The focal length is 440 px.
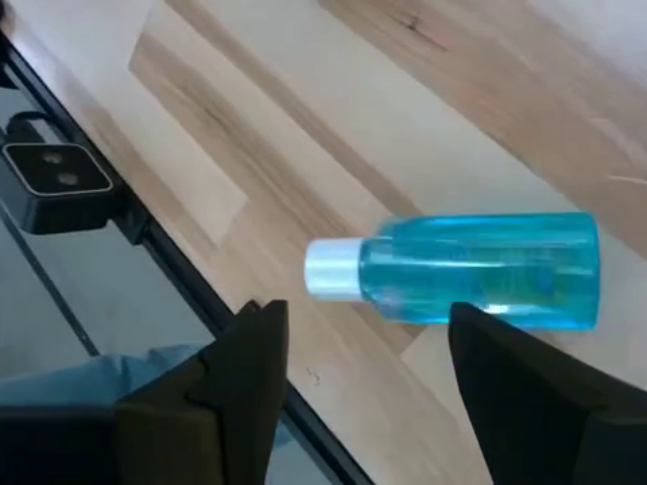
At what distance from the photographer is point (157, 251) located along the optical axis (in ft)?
0.839

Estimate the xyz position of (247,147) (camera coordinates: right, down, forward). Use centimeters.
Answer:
(-3.6, -4.5, 20.9)

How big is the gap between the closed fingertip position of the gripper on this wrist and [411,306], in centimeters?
4.1

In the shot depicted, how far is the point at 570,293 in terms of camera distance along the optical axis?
0.406 feet

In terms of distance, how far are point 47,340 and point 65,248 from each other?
454mm

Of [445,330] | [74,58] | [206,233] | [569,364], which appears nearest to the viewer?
[569,364]

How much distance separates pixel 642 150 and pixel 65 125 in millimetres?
317

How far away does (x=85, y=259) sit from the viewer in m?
1.647

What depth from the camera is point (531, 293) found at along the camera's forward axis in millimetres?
128

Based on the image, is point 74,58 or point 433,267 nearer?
point 433,267

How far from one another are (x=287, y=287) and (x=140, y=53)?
157 mm

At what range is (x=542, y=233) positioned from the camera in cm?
12.9

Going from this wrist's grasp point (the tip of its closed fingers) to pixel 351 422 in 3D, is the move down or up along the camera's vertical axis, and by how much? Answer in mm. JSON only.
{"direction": "down", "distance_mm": 62}

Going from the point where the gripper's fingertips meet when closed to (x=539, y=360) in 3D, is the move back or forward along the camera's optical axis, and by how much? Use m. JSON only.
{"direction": "back", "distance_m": 0.037}

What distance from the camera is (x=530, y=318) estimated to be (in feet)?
0.431

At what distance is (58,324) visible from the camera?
5.938ft

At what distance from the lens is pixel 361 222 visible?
0.181m

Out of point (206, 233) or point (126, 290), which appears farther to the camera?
point (126, 290)

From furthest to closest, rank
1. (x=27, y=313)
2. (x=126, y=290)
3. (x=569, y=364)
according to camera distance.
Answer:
(x=27, y=313)
(x=126, y=290)
(x=569, y=364)

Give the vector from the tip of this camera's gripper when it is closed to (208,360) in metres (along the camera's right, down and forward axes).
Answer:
(-0.031, 0.001, -0.036)

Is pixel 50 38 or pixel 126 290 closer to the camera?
pixel 50 38

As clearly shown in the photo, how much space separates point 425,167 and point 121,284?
5.148 feet

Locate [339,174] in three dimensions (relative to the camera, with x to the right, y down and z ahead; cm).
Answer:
(0.7, -2.9, 18.5)

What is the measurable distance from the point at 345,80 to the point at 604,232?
0.110 metres

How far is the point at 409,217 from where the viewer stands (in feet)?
0.557

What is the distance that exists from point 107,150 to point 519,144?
236mm

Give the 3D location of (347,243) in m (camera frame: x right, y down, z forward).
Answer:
(0.009, 0.000, 0.157)
